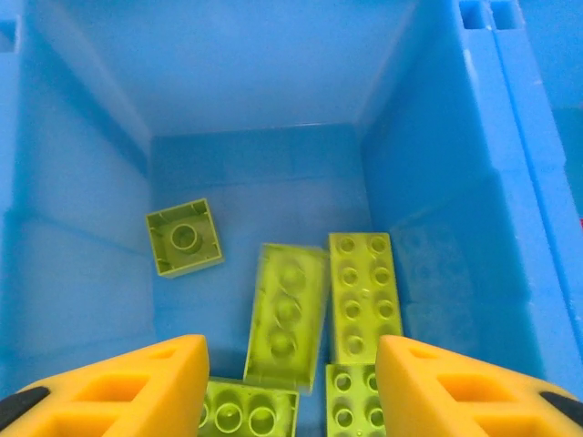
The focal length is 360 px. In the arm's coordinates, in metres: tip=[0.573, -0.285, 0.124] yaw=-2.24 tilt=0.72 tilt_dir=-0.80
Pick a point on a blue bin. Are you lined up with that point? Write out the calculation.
Blue bin: at (319, 118)
Going straight down, the gripper lands at: (275, 335)
Offset right in the picture ≈ 0.026 m
Offset up in the picture ≈ 0.120 m
Picture right, in the arm's axes = (cos(yaw), sin(yaw)) = (cos(-2.24), sin(-2.24)) = (-0.620, -0.784)
Picture up, in the arm's axes = (-sin(yaw), cos(yaw)) = (0.784, -0.620)
Move = offset right × picture right + offset up × picture up = 0.026 × (-0.620, -0.784) + 0.120 × (0.784, -0.620) = (0.078, -0.095) m
Goal = tip + move = (0.573, -0.285) + (0.078, -0.095) = (0.651, -0.380) m
Distance to move = √(0.078² + (-0.095)²) = 0.123 m
Lined up (within 0.02 m)? 0.123 ≥ 0.02, so no
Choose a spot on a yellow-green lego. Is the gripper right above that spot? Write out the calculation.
Yellow-green lego: at (183, 232)
Going straight down, the gripper lands at: (275, 335)
Offset right in the picture ≈ -0.047 m
Offset up in the picture ≈ 0.051 m
Picture right, in the arm's axes = (cos(yaw), sin(yaw)) = (cos(-2.24), sin(-2.24)) = (-0.620, -0.784)
Picture up, in the arm's axes = (-sin(yaw), cos(yaw)) = (0.784, -0.620)
Move = offset right × picture right + offset up × picture up = -0.047 × (-0.620, -0.784) + 0.051 × (0.784, -0.620) = (0.069, 0.005) m
Goal = tip + move = (0.573, -0.285) + (0.069, 0.005) = (0.642, -0.280) m
Distance to move = √(0.069² + 0.005²) = 0.069 m
Lined up (within 0.02 m)? 0.069 ≥ 0.02, so no
